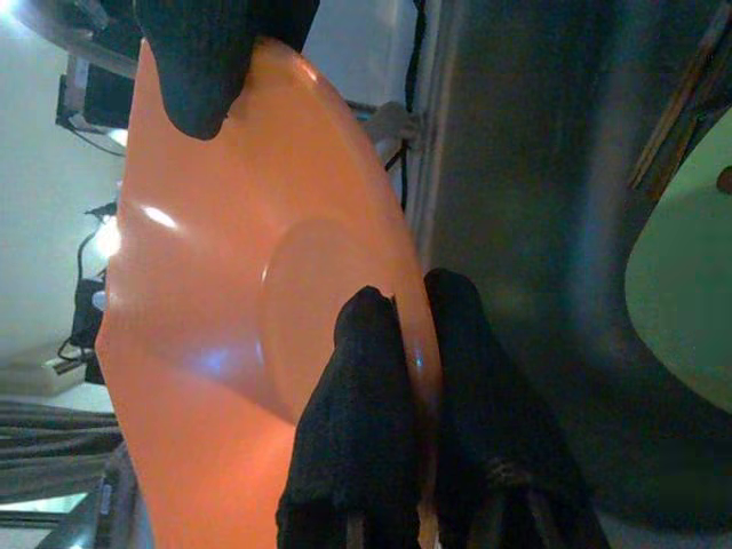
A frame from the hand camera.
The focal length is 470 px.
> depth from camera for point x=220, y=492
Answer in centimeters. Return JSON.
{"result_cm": 19.3}
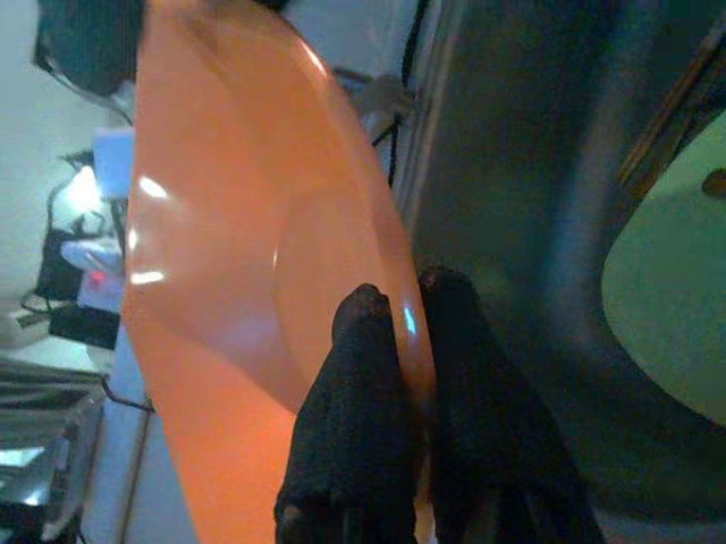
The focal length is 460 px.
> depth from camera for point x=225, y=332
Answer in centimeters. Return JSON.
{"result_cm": 22.9}
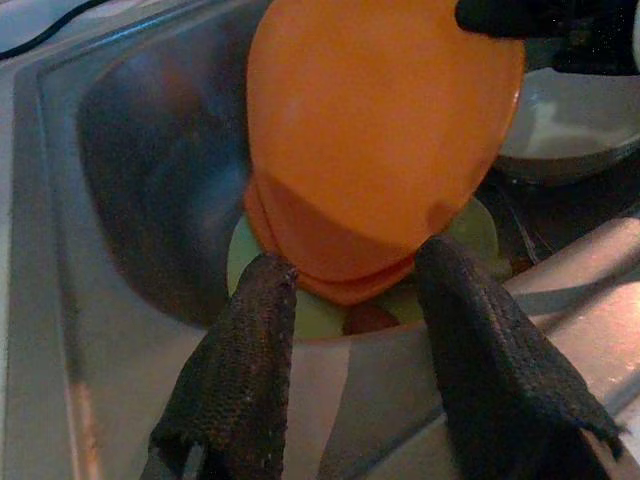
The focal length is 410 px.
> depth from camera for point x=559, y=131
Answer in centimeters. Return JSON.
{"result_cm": 37.7}
